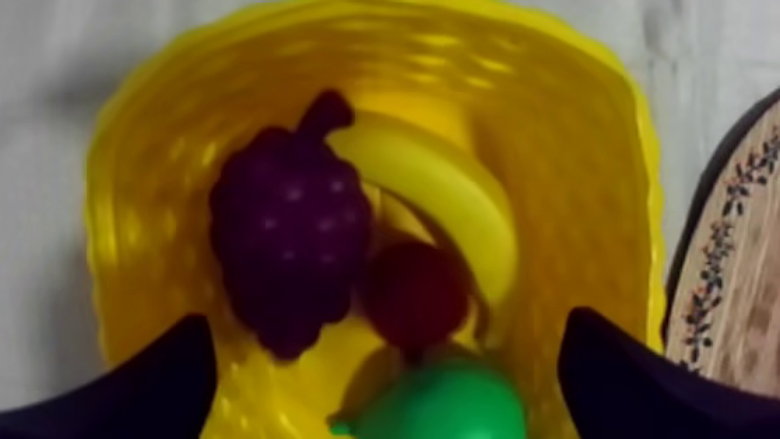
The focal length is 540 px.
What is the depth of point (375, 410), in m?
0.240
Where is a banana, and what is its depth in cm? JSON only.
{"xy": [456, 200], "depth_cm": 24.3}
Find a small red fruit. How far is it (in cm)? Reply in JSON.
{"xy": [418, 294], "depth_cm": 23.6}
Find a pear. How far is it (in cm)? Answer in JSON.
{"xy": [446, 401], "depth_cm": 22.0}
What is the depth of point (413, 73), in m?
0.225
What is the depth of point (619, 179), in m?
0.182
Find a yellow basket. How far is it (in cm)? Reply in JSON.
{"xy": [585, 137], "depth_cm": 19.4}
